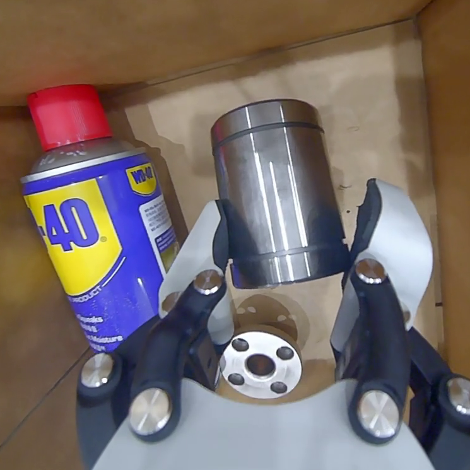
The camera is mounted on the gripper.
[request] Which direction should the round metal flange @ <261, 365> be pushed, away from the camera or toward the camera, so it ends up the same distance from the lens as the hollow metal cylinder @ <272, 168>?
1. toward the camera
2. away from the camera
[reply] 1.
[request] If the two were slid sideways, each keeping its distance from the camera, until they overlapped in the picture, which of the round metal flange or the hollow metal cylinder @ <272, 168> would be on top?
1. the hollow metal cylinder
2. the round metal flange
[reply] 1.
